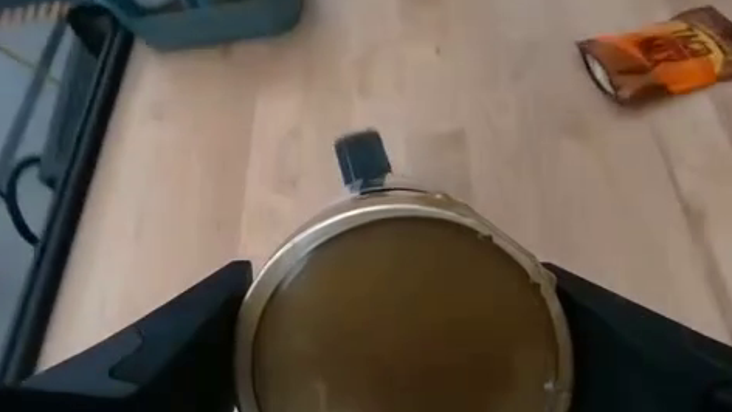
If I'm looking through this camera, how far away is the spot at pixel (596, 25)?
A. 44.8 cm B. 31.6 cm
A

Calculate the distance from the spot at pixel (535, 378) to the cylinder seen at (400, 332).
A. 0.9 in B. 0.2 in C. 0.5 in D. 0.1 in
A

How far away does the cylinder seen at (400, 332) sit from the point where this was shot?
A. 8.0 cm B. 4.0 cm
A

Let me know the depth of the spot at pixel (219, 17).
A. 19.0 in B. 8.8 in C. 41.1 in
A

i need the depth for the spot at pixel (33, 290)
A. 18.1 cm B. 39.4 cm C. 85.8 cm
B

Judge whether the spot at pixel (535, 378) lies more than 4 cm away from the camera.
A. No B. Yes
B

